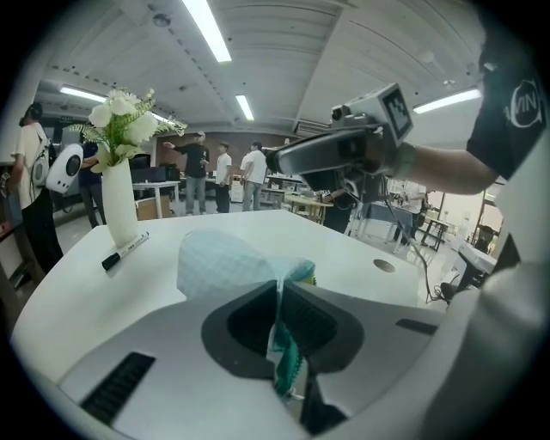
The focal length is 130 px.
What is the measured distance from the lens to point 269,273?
12.0 cm

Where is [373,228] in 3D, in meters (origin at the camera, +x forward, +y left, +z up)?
(2.841, -2.423, -0.218)

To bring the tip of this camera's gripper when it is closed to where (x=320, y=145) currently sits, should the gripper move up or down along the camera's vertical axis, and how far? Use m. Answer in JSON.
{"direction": "up", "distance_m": 0.123}

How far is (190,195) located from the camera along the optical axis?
2.207m

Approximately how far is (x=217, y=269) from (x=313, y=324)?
0.338ft

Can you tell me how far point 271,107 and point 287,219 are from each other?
3.745m

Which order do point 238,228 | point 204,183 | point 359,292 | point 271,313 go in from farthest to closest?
point 204,183 → point 238,228 → point 359,292 → point 271,313

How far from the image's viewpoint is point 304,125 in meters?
3.380

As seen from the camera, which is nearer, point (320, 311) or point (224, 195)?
point (320, 311)

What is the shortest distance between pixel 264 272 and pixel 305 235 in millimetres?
300

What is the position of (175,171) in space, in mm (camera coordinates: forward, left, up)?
(2434, 2328, 1106)

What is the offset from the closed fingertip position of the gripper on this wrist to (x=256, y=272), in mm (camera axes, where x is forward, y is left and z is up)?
(12, 28, 1)

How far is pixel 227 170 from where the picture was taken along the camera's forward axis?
2.453m

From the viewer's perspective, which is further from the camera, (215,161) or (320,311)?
(215,161)

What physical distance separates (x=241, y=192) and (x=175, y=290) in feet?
13.690

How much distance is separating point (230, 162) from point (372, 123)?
280.6cm

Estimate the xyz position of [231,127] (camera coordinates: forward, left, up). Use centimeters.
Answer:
(381.6, 158.3, 319.5)

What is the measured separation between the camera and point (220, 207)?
2670mm

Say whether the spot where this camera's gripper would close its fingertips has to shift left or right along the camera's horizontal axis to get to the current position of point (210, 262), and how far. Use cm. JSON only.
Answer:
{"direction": "left", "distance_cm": 8.1}

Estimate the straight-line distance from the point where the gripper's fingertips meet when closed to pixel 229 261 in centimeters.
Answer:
6.2

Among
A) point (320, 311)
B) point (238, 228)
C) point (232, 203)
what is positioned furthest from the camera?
point (232, 203)

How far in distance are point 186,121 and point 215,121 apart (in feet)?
3.398

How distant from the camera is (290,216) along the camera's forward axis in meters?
0.602

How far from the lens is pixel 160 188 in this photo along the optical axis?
1.888 m

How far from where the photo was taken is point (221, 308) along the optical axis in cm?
6.2

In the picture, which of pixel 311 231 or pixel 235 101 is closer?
pixel 311 231

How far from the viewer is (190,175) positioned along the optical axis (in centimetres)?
208.0
